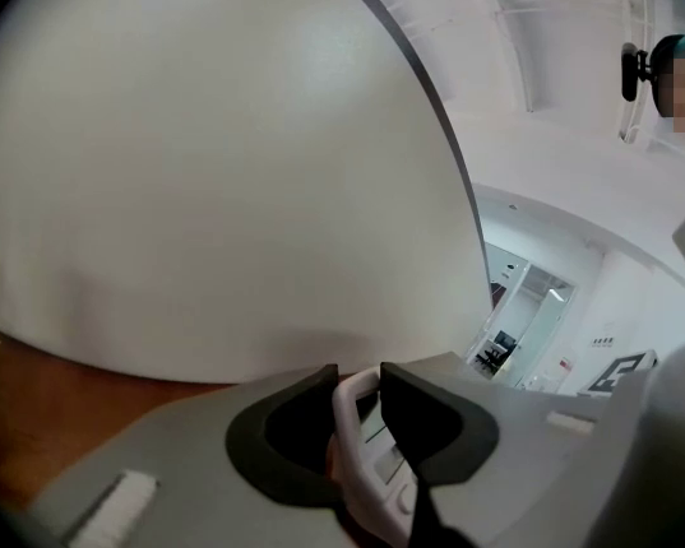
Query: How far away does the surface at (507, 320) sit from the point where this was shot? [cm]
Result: Close to 314.5 centimeters.
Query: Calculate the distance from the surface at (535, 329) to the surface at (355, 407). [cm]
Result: It comes to 453.1 centimeters.
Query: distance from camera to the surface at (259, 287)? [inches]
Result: Maybe 4.2 inches.
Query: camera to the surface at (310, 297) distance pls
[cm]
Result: Maybe 13.0 centimeters.
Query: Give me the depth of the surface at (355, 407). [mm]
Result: Its depth is about 85 millimeters.
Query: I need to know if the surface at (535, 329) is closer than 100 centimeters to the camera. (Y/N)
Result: N
